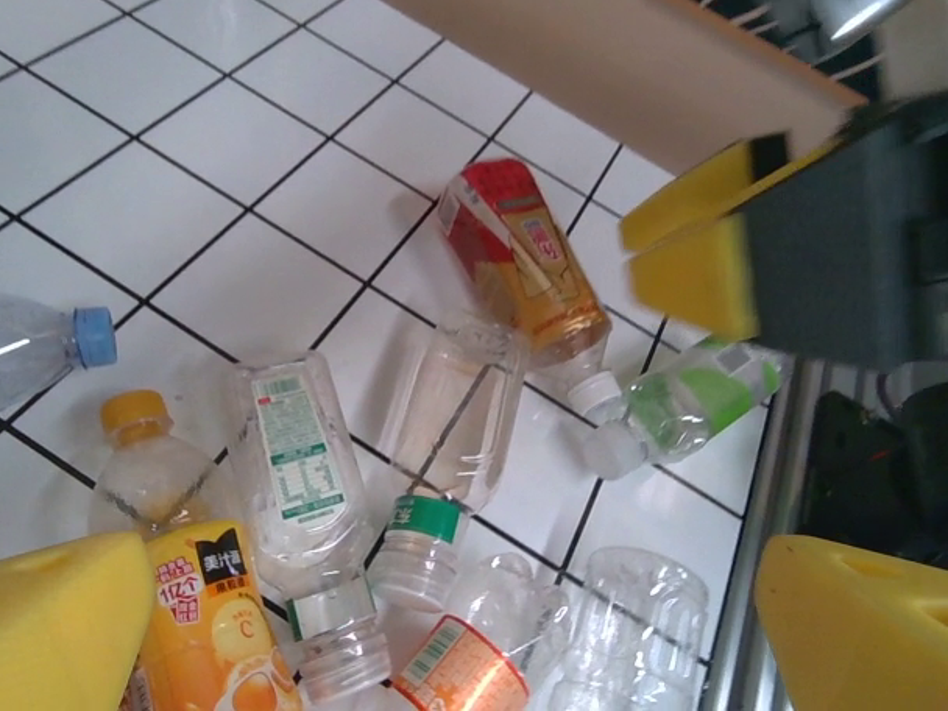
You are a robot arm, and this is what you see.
Please say which way the bottle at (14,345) must be moved horizontally for it to be centred in this photo. -> right
which way from the gripper is the orange cap at (131,407) in the image, left or right? -> left
